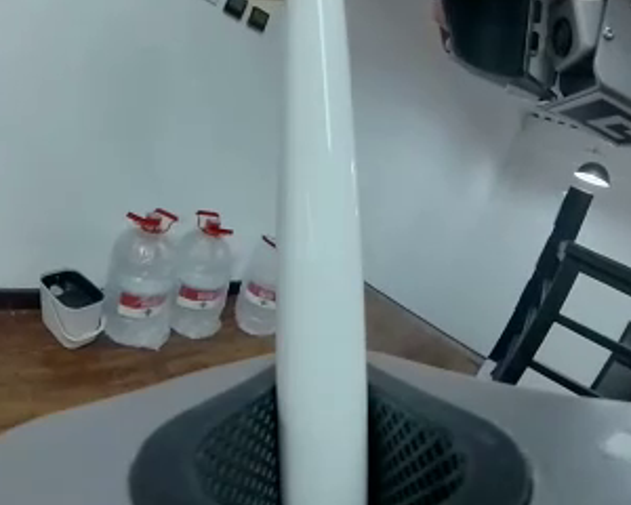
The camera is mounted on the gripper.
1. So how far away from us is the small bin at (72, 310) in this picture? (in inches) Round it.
The depth is 38 inches.
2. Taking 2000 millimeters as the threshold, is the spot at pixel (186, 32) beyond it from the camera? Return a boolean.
false
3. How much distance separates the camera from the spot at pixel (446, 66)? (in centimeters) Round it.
That's 224 centimeters.
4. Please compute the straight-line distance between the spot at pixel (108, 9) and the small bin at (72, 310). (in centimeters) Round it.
Close to 102 centimeters.
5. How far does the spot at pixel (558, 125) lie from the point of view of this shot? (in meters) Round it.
Roughly 4.63 meters from the viewpoint.
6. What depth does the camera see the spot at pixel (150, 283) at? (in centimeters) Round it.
That's 111 centimeters.
